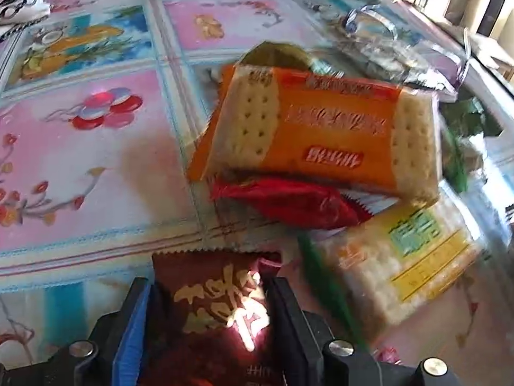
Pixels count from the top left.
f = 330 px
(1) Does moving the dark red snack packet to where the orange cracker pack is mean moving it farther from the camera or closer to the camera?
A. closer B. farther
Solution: B
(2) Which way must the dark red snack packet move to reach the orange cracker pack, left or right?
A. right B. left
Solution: A
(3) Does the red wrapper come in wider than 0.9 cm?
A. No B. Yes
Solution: B
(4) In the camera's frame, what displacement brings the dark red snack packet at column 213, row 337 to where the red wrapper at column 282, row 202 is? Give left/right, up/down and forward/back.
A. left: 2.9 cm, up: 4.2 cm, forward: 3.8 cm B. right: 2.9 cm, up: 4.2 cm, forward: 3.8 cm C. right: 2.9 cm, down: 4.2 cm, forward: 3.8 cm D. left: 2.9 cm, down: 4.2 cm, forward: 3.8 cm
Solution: B
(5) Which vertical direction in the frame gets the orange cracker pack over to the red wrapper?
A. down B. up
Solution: A
